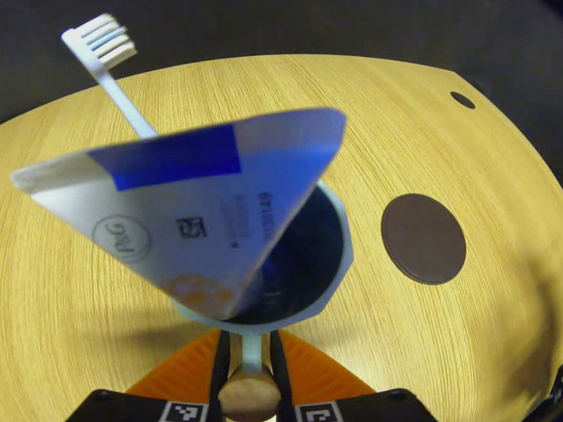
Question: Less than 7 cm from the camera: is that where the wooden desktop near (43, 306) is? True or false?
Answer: False.

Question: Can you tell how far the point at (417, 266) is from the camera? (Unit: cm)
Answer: Approx. 22 cm.

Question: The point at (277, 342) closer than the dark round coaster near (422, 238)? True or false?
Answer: True.

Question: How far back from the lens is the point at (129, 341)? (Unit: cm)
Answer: Approx. 17 cm.

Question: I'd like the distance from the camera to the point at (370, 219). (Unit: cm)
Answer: Approx. 24 cm.

